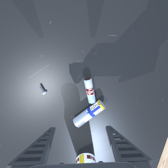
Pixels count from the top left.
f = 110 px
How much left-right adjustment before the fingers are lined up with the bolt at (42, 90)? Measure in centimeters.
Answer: 7.0 centimeters left
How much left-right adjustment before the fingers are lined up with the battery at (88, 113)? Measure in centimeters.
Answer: 1.6 centimeters right
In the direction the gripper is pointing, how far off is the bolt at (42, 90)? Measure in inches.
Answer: 2.8 inches
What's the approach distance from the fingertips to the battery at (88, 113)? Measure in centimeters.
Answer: 6.0 centimeters
